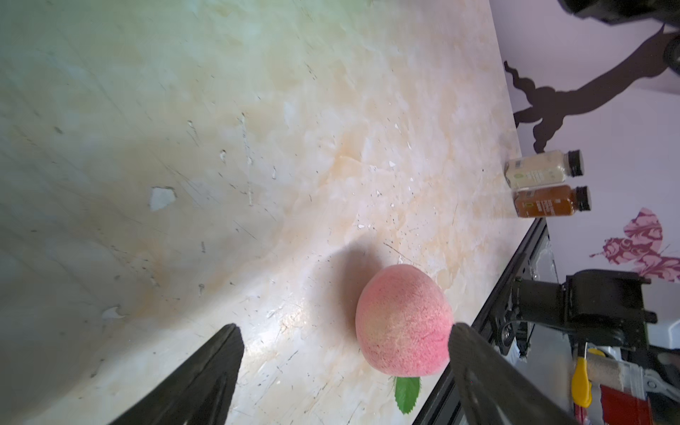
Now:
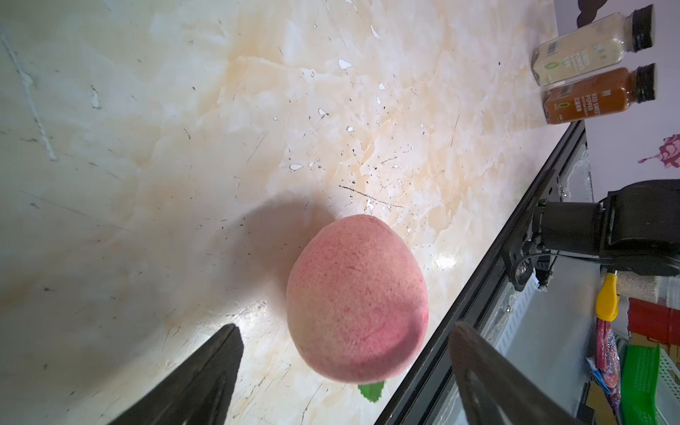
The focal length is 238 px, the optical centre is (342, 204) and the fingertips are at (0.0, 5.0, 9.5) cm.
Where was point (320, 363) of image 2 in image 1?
[392, 355]
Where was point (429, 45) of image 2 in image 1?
[439, 156]
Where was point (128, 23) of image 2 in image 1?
[294, 135]
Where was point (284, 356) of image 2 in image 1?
[340, 368]
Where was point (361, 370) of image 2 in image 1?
[419, 361]
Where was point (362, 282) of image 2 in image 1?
[420, 302]
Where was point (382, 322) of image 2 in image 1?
[433, 328]
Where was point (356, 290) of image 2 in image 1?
[417, 306]
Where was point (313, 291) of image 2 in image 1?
[389, 306]
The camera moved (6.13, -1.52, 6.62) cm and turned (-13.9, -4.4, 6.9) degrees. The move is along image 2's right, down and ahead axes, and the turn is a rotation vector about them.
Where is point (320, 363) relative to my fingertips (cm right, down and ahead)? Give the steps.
In image 1: (392, 355)
Lens distortion: small
Without the rotation = (392, 355) rotated by (13.9, 4.4, -6.9) degrees = (418, 279)
Parallax in x = 418 - 320 = 98 px
Pixels from centre = 418 - 342 = 76 px
Depth = (focal length × move right - pixels from centre × move ahead) / parallax = (238 × 6.13 - 76 × 6.62) / 98 = (1458.94 - 503.12) / 98 = 955.82 / 98 = 9.8 cm
Right of the camera ≈ -0.9 cm
Down from the camera ≈ 6.1 cm
Offset = (right, down, depth) - fingertips = (-0.9, 6.1, 9.8) - (0.0, 5.0, 9.5) = (-0.9, 1.1, 0.3) cm
Between the fingers? maybe
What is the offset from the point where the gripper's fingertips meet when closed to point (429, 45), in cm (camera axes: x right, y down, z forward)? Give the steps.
In image 1: (439, 156)
Lens distortion: small
Without the rotation = (439, 156) rotated by (13.9, 4.4, -6.9) degrees = (460, 74)
Parallax in x = 460 - 429 = 31 px
Pixels from centre = 460 - 342 = 118 px
Depth = (focal length × move right - pixels from centre × move ahead) / parallax = (238 × 6.13 - 118 × 6.62) / 31 = (1458.94 - 781.16) / 31 = 677.78 / 31 = 21.9 cm
Right of the camera ≈ 8.0 cm
Down from the camera ≈ -13.7 cm
Offset = (right, down, depth) - fingertips = (8.0, -13.7, 21.9) - (0.0, 5.0, 9.5) = (8.0, -18.7, 12.4) cm
Between the fingers? no
